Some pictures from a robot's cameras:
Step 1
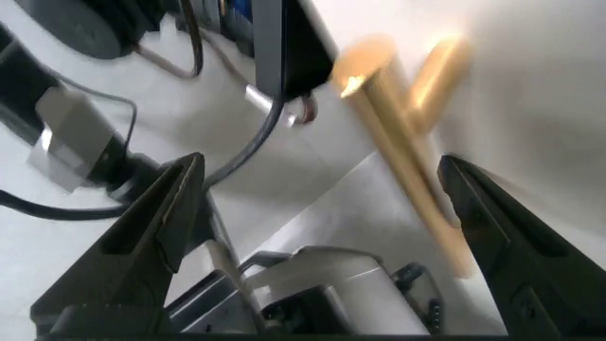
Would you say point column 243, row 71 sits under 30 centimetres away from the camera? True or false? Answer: false
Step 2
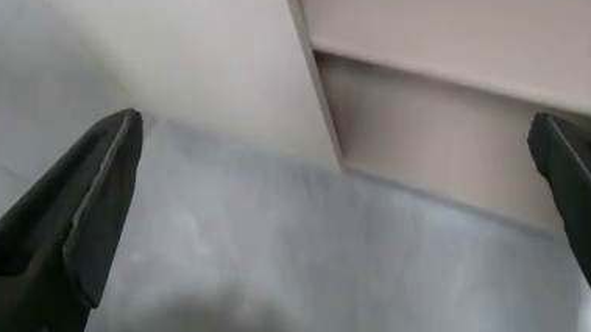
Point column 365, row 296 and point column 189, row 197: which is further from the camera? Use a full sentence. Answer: Between point column 365, row 296 and point column 189, row 197, the object deeper in the scene is point column 189, row 197.
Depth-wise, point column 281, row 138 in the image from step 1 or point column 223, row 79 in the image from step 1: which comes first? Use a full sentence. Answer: Comparing how far point column 281, row 138 in the image from step 1 and point column 223, row 79 in the image from step 1 are from the camera, the nearer is point column 223, row 79 in the image from step 1.
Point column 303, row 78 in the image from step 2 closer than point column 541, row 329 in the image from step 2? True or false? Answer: true
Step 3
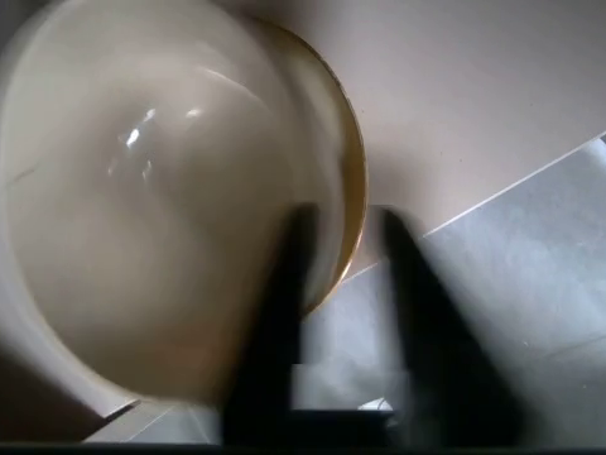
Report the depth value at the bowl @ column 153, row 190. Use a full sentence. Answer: Along the camera's viewing axis, the bowl @ column 153, row 190 is 17.4 centimetres out.
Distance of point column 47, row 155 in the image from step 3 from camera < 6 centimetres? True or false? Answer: false
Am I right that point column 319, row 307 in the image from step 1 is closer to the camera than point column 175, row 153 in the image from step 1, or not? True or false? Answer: true
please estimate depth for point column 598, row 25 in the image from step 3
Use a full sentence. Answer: From where the picture was taken, point column 598, row 25 in the image from step 3 is about 15.7 centimetres away.
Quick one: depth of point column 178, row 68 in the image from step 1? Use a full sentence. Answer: Point column 178, row 68 in the image from step 1 lies at roughly 56.4 centimetres from the camera.
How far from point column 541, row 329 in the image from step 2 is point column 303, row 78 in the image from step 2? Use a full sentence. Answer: Measured point to point, point column 303, row 78 in the image from step 2 and point column 541, row 329 in the image from step 2 are 52.0 centimetres apart.
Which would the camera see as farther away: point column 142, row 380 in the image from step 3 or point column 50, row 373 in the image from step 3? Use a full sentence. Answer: Out of point column 142, row 380 in the image from step 3 and point column 50, row 373 in the image from step 3, the one further from the camera is point column 50, row 373 in the image from step 3.
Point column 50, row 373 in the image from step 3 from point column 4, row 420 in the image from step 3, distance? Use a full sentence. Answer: Point column 4, row 420 in the image from step 3 lies at a distance from point column 50, row 373 in the image from step 3 of about 5.2 centimetres.
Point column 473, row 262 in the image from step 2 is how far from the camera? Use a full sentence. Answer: The camera's distance to point column 473, row 262 in the image from step 2 comes out to 81.6 centimetres.
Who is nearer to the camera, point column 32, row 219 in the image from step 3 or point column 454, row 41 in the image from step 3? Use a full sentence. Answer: Looking at point column 32, row 219 in the image from step 3 and point column 454, row 41 in the image from step 3, what sits nearer the lens is point column 32, row 219 in the image from step 3.
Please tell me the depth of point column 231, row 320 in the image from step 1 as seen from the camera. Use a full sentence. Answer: Measured from the camera, point column 231, row 320 in the image from step 1 is 38.9 centimetres away.
